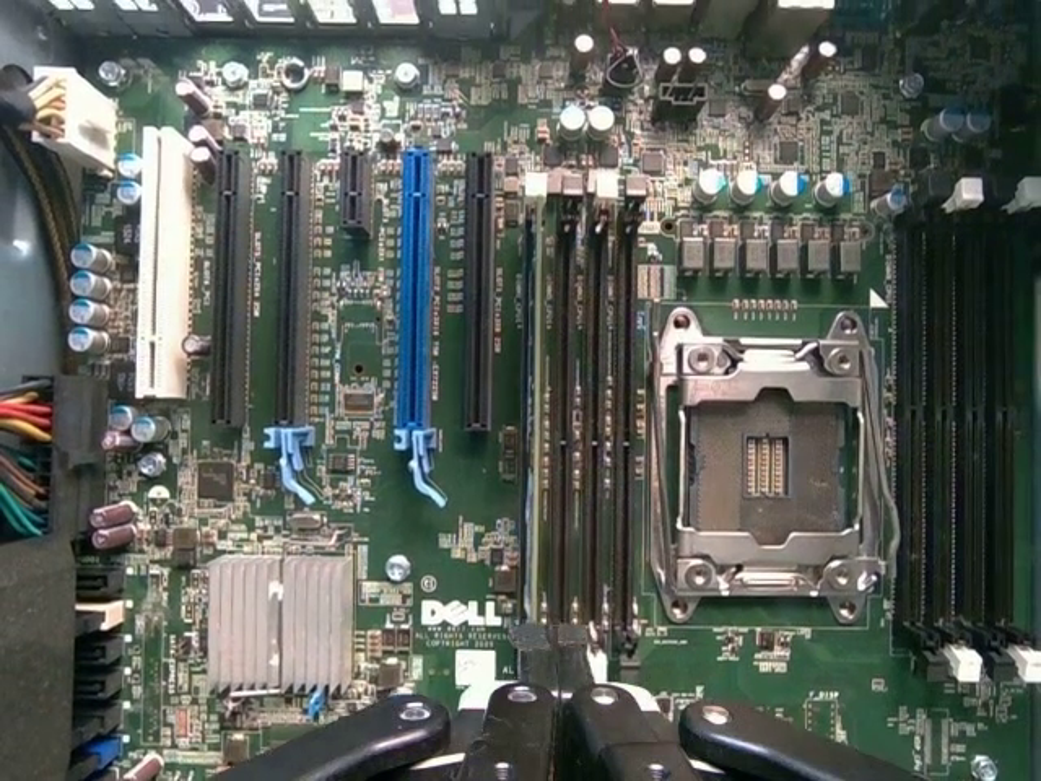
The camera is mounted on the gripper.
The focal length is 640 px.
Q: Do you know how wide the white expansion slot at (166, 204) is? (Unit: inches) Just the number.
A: 0.6
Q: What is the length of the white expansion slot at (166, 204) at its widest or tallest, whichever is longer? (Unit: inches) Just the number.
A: 3.4
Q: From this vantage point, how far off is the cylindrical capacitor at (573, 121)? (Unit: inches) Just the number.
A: 8.2
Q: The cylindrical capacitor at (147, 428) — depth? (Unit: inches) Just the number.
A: 8.1
